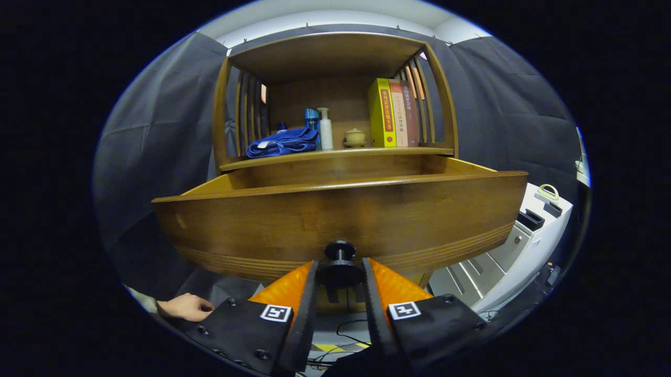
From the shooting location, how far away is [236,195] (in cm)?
12.9

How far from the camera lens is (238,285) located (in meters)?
0.677

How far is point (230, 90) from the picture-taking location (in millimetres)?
749

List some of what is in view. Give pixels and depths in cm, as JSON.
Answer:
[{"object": "brown wooden drawer", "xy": [341, 214], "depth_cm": 13.6}, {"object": "crumpled blue cloth", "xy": [283, 142], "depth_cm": 38.6}, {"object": "slatted wooden cabinet", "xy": [335, 94], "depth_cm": 57.2}, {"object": "countertop", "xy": [335, 153], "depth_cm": 31.4}]

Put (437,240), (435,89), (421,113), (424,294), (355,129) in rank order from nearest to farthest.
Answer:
(424,294) < (437,240) < (421,113) < (355,129) < (435,89)

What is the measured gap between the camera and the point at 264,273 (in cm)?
15.9

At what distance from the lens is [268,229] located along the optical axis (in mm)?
140

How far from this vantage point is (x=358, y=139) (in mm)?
559

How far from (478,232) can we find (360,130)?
0.589 metres

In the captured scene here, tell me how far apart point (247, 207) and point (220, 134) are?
321 mm

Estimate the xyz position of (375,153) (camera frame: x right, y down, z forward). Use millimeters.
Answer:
(66, -92, 313)

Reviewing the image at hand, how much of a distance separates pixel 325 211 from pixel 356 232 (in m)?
0.033

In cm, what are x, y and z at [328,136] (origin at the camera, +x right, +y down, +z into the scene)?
(-4.3, -24.2, 58.7)

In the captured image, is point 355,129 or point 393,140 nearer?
point 393,140

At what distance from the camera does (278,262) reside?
0.154 m

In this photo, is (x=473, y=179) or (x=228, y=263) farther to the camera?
(x=228, y=263)

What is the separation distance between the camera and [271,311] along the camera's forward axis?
6.1cm

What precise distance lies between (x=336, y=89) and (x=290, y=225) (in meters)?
0.669
